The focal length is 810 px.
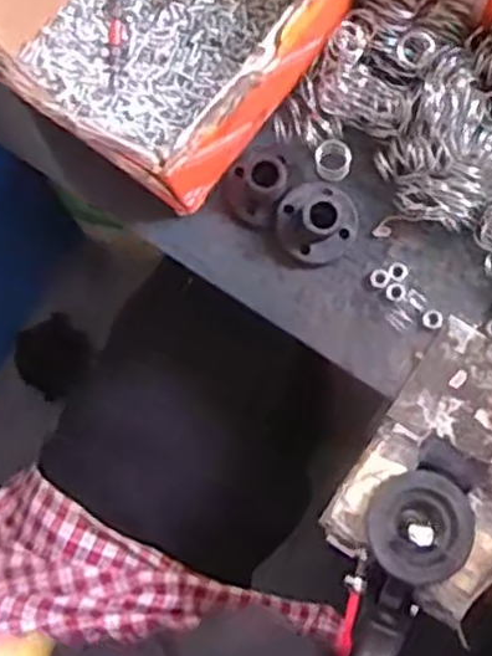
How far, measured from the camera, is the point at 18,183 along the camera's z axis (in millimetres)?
827

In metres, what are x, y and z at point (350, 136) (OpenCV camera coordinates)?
(0.056, -0.102, 0.417)

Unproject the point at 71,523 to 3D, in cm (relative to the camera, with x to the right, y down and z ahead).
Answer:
(-9.9, 11.1, 49.0)

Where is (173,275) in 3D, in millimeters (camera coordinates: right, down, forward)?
(-46, -35, 524)

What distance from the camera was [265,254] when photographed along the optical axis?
1.401ft

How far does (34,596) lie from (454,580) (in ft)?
0.803

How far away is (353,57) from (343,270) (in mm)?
111

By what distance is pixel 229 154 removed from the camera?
0.405m

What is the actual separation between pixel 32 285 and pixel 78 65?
1.987ft

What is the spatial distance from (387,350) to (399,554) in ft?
0.329

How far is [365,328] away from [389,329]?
0.012 meters

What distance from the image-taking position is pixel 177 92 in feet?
1.384

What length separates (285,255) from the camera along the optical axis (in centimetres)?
41.7

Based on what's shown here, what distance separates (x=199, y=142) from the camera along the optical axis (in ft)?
1.176

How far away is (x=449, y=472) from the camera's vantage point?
1.216ft

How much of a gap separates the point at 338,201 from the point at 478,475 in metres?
0.153

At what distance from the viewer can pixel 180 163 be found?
14.14 inches

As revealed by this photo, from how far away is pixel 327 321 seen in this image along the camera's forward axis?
16.36 inches
